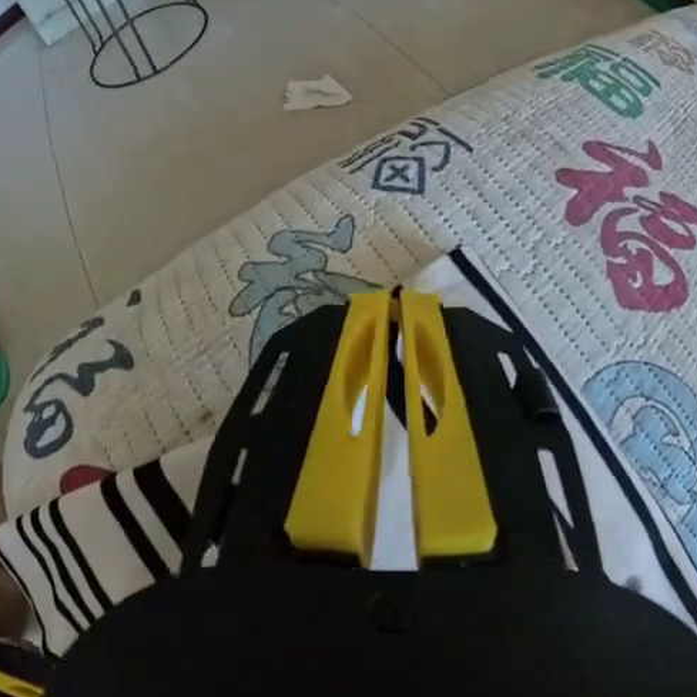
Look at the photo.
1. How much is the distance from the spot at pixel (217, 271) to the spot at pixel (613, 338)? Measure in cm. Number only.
24.7
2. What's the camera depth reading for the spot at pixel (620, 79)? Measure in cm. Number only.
25.4
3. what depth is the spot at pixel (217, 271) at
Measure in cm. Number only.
23.6
